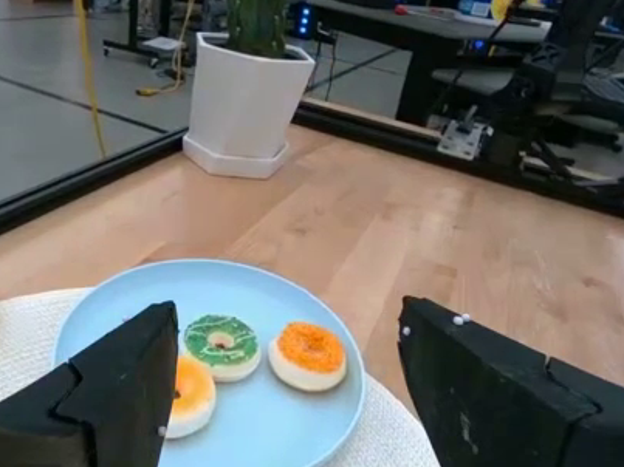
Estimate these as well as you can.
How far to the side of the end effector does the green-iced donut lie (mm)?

Left 23 millimetres

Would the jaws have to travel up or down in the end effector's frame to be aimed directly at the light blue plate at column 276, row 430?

Down

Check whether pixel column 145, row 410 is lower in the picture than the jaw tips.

Yes

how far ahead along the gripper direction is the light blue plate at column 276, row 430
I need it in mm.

131 millimetres

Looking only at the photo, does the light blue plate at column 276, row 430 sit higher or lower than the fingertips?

Lower

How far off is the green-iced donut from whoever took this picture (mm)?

322 millimetres

